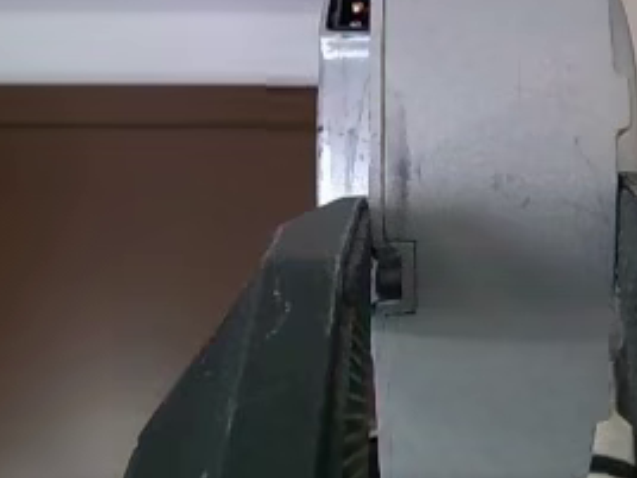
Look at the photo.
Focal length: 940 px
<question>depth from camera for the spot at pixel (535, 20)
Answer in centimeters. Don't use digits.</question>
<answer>Ten centimetres.</answer>
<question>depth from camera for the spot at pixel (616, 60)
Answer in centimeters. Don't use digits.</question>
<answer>Ten centimetres.</answer>
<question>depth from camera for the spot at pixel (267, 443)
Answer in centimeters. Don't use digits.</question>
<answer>Seven centimetres.</answer>
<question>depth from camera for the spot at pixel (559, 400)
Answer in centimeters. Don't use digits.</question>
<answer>Ten centimetres.</answer>
